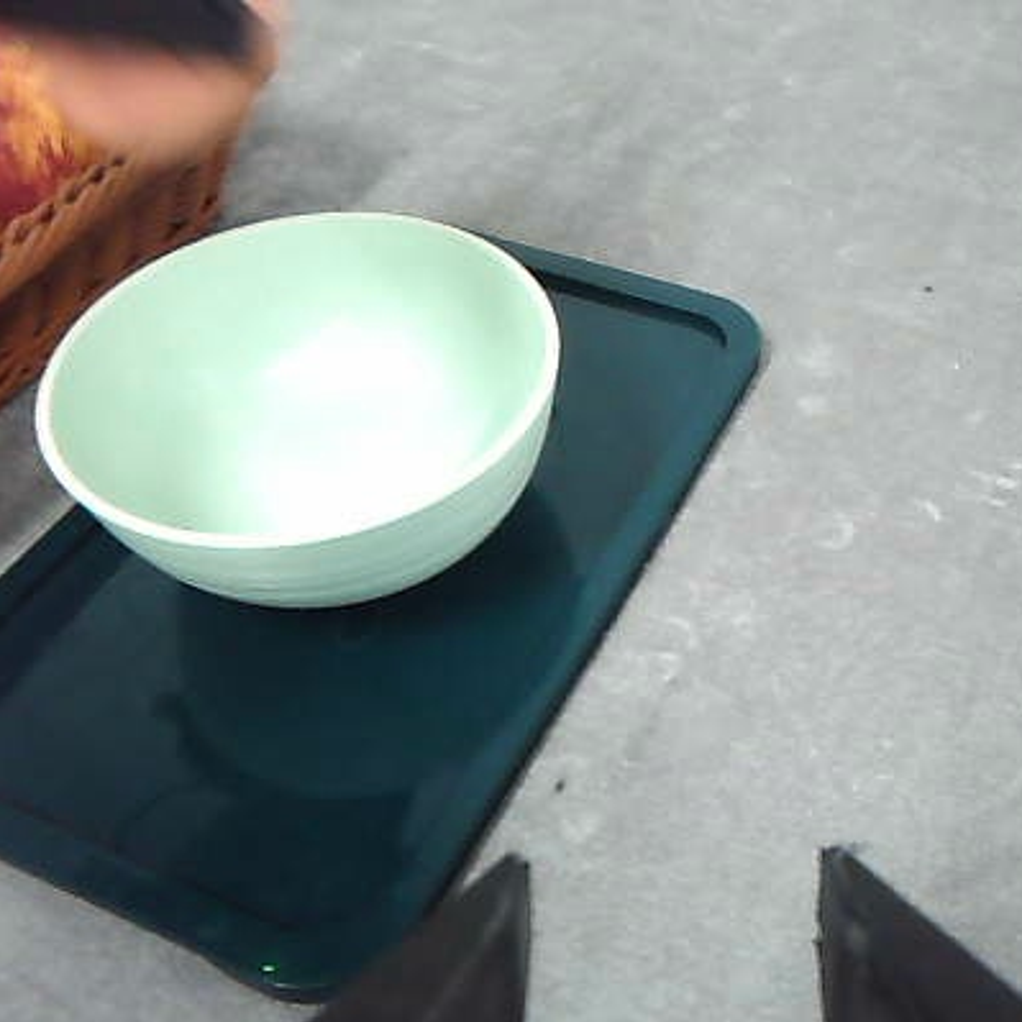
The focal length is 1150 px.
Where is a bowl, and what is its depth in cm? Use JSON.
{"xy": [298, 411], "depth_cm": 34.7}
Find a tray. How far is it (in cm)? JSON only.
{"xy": [265, 782], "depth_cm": 29.4}
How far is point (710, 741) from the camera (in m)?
0.305
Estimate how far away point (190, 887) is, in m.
0.275
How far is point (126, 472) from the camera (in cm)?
30.0
